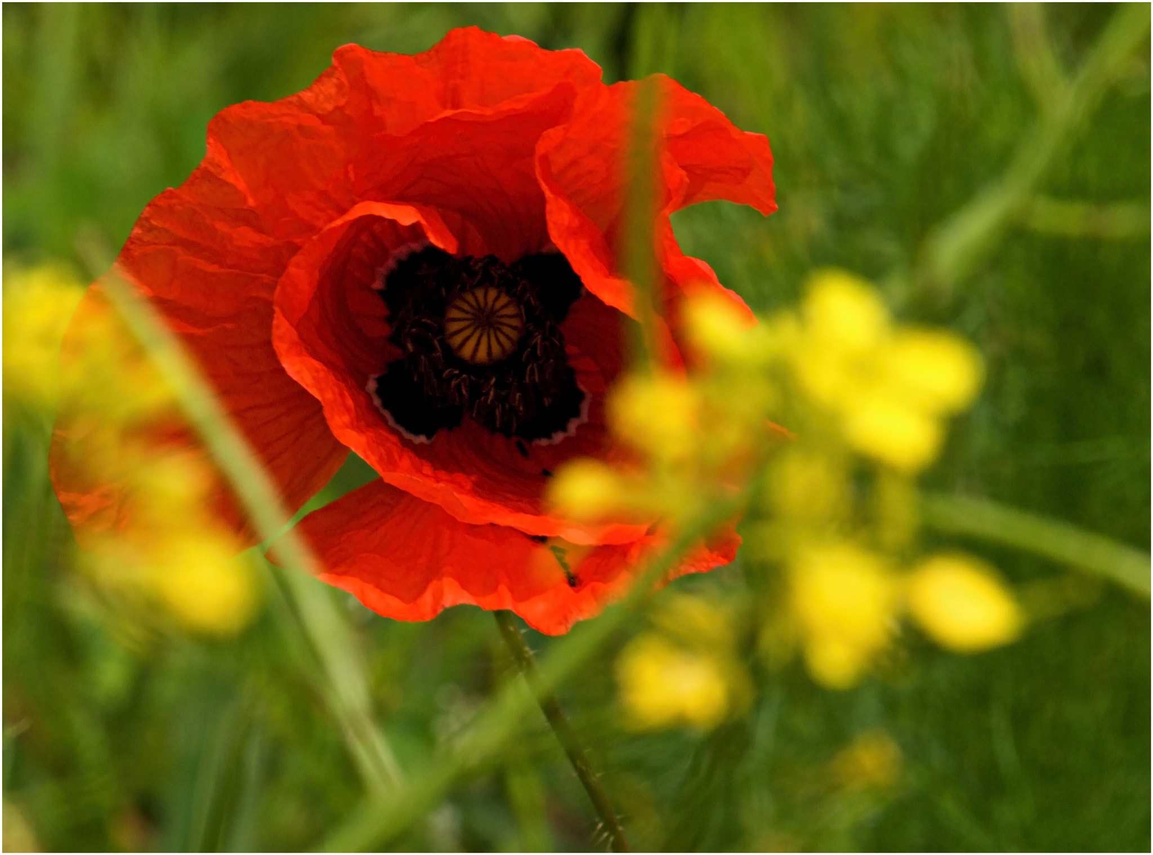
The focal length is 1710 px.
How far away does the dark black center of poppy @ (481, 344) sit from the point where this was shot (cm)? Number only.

20.8

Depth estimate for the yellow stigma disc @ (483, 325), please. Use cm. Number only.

20.9

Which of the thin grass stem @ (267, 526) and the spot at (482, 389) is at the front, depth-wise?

thin grass stem @ (267, 526)

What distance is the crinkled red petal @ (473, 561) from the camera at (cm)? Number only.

18.2

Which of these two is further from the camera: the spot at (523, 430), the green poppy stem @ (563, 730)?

spot at (523, 430)

